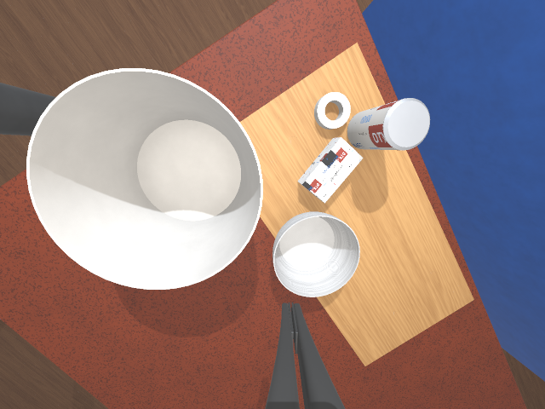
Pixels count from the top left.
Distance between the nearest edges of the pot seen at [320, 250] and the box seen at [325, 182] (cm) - 1.6 cm
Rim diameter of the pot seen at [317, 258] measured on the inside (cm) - 14.6 cm
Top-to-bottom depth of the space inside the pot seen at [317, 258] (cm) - 6.9 cm
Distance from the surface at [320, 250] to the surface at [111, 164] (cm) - 38.2 cm
